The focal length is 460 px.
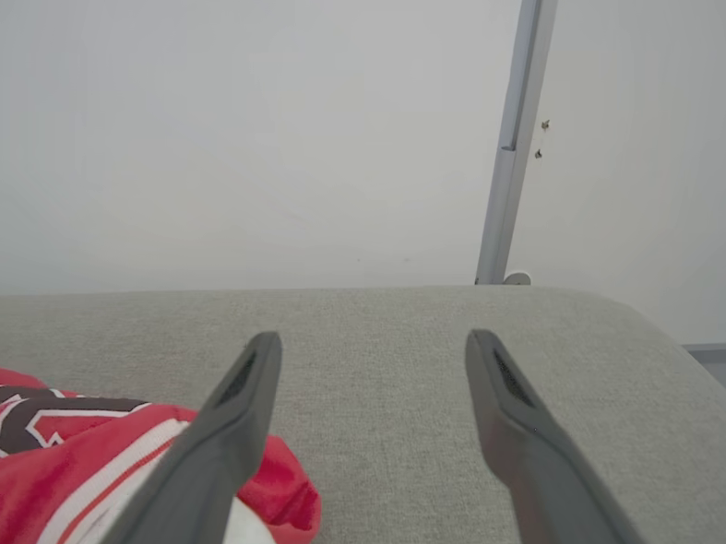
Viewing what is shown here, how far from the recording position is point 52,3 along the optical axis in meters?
0.434

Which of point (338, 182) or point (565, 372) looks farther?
point (338, 182)

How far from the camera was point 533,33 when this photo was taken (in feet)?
1.821

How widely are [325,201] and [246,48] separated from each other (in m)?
0.192

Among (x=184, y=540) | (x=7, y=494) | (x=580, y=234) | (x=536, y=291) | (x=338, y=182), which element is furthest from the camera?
(x=580, y=234)

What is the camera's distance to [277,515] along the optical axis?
0.198m

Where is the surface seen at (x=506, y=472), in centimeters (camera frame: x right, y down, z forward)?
(2.6, 3.6, 8.1)

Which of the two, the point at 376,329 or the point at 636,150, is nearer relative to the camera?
the point at 376,329

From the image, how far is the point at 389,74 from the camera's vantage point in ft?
1.690

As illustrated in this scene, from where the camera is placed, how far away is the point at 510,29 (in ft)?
1.655

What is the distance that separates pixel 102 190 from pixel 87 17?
7.15 inches

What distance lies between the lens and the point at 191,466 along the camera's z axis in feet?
0.274

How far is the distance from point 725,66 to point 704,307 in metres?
0.421

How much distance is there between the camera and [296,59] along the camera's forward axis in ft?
1.620

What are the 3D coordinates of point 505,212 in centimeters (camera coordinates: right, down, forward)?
(21.1, -8.7, 67.3)

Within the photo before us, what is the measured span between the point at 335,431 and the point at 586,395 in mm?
186

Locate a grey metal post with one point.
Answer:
(516, 120)

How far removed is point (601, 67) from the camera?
23.45 inches

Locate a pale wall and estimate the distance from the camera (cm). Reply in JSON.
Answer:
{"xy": [144, 100], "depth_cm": 48.9}
